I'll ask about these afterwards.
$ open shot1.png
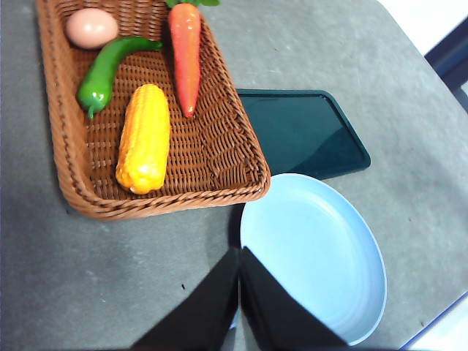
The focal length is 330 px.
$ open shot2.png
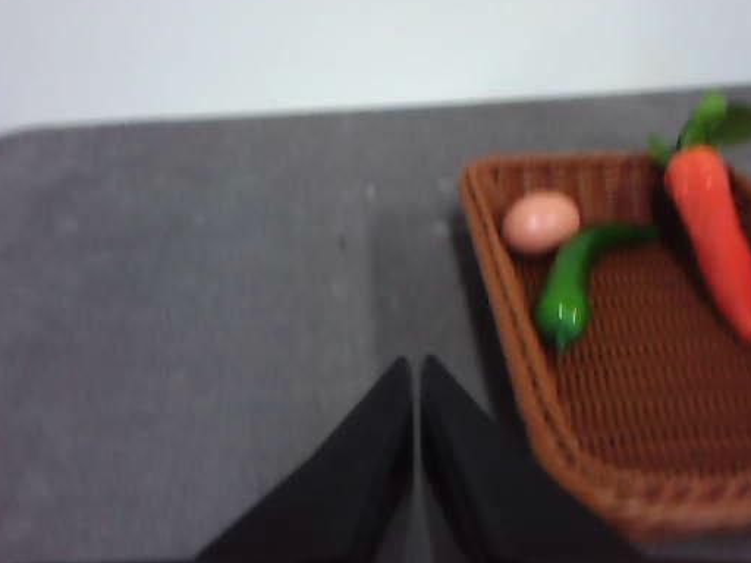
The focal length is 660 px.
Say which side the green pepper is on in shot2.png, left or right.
Right
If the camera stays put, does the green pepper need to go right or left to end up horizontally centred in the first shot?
Right
